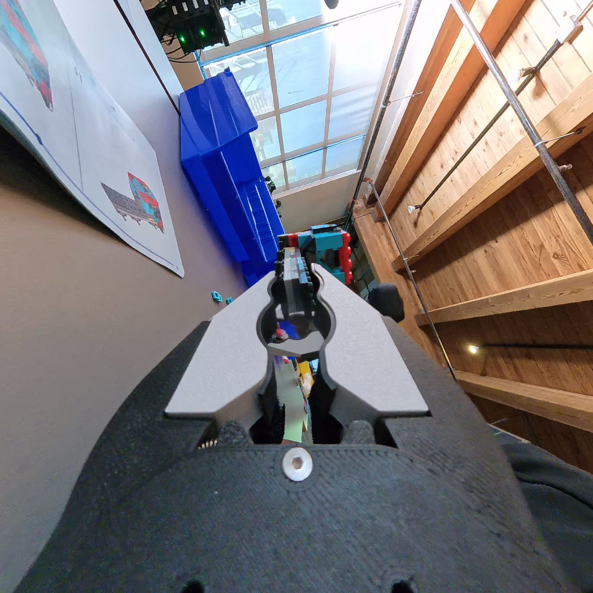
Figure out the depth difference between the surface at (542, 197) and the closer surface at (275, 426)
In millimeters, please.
2033mm

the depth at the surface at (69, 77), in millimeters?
127mm

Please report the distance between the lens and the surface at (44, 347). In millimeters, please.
78mm

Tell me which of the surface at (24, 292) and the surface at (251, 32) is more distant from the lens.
the surface at (251, 32)

